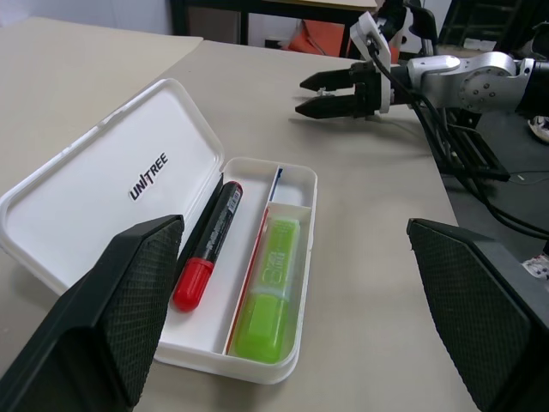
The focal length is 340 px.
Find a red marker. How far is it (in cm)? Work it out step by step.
Pixel: (199, 268)
Edge pixels: (198, 242), (220, 251)
Span in pixels = sqrt((220 - 198)^2 + (251 - 242)^2) = 24 px
Actual span ≈ 1.6 cm
Distance = focal length * actual span / span in pixels = 340 * 1.6 / 24 = 22.7 cm
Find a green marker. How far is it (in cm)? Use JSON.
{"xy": [263, 315], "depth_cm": 18.4}
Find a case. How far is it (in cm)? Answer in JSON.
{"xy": [147, 163], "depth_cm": 22.8}
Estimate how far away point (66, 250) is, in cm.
16.1
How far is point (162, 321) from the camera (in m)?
0.085
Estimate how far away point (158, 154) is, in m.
0.240
